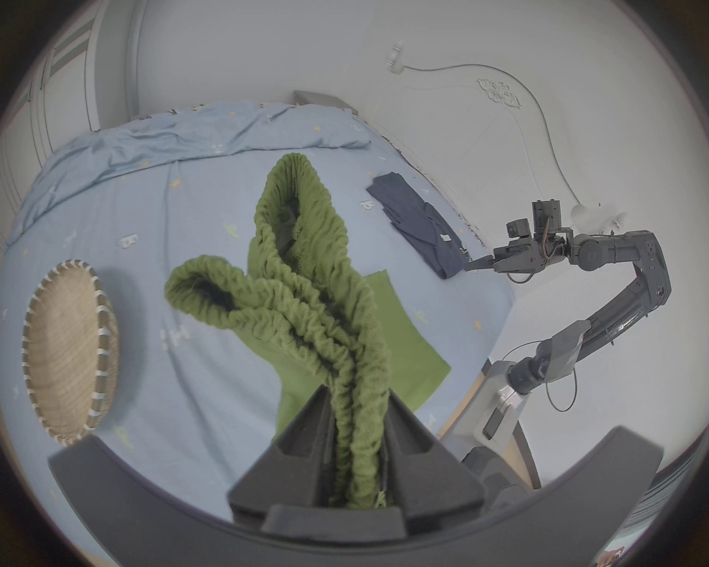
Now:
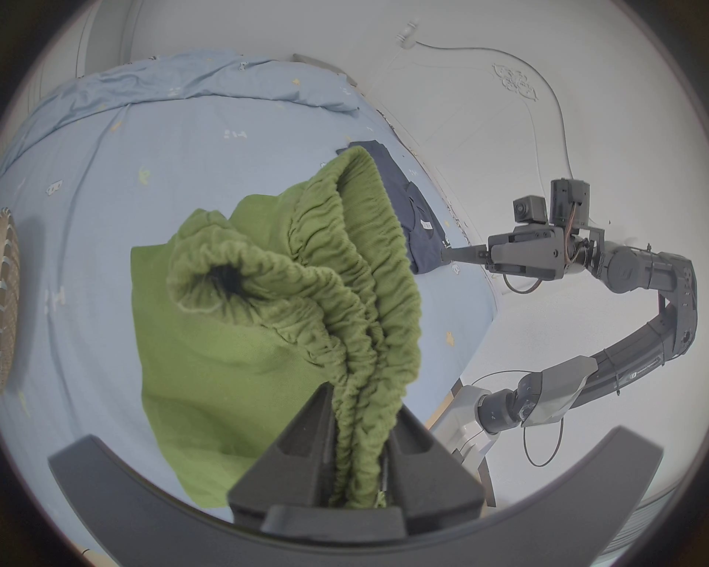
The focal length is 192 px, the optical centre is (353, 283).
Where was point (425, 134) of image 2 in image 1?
[430, 153]
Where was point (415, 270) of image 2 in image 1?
[444, 276]
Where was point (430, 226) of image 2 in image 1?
[448, 238]
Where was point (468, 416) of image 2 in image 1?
[502, 382]
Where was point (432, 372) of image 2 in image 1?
[469, 351]
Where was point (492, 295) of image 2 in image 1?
[509, 286]
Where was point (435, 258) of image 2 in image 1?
[457, 264]
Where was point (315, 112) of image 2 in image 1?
[338, 152]
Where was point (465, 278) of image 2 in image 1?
[483, 276]
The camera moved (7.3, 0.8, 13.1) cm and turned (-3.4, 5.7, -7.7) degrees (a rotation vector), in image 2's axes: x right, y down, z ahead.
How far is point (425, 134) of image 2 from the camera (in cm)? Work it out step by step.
Match in image 1: (430, 153)
Lens distortion: too large to triangulate
Estimated depth ≈ 70.0 cm
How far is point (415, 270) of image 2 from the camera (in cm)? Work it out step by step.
Match in image 1: (444, 276)
Lens distortion: small
Without the rotation = (444, 276) rotated by (3.4, -5.7, 7.7) degrees = (423, 276)
Parallax in x = 423 - 415 = 8 px, too small to triangulate
Estimated depth ≈ 40.5 cm
